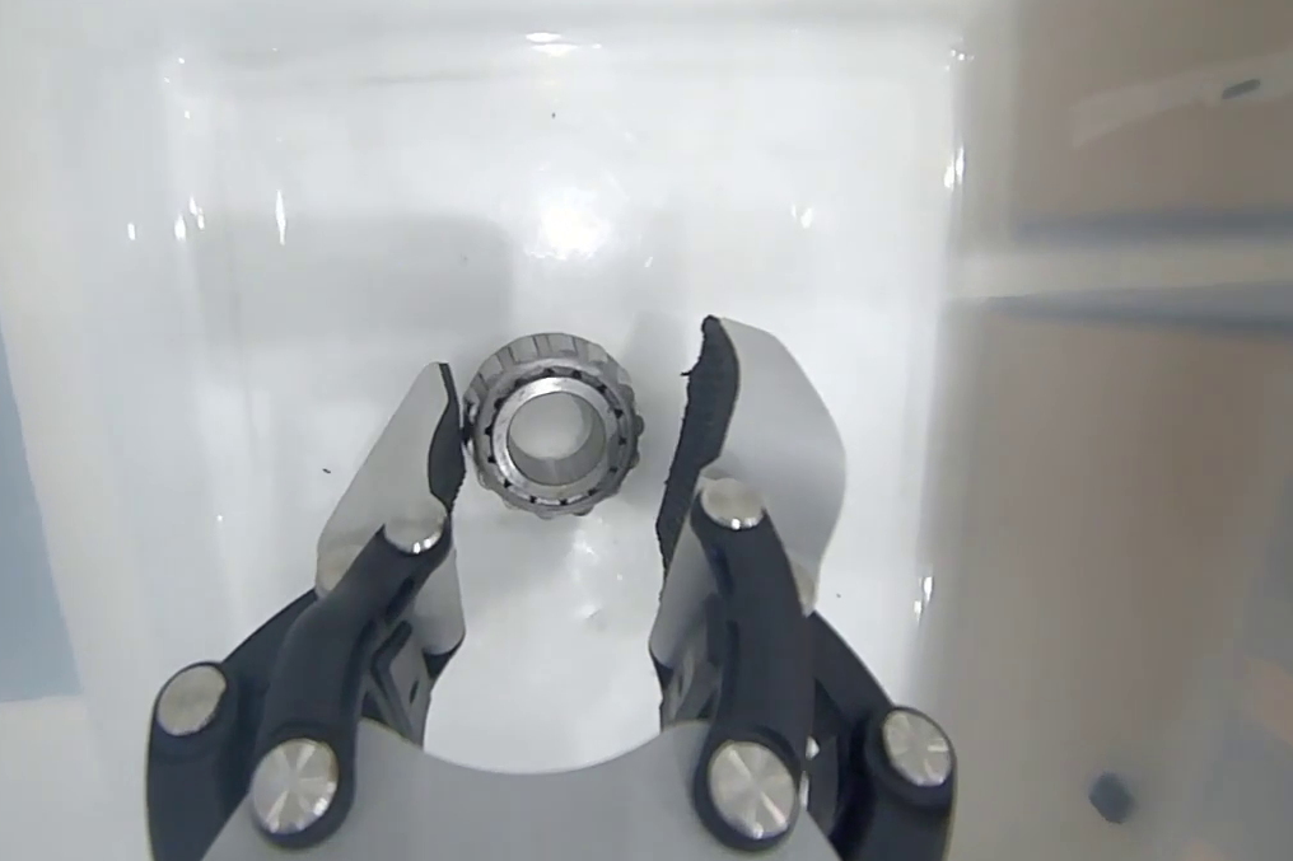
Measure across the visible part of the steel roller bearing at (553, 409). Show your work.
Physical size ~ 3.7 cm
Endpoints: (547, 334), (562, 514)
Size in the image = sqrt((562 - 547)**2 + (514 - 334)**2) = 181 px
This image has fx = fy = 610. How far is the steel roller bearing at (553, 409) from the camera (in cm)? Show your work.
Distance = focal length * physical size / size in the image = 610 * 3.7 / 181 = 12.5 cm
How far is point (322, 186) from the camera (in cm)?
12.5
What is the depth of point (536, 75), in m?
0.124
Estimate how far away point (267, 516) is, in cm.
13.6
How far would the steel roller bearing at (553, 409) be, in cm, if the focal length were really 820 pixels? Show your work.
Distance = focal length * physical size / size in the image = 820 * 3.7 / 181 = 16.8 cm
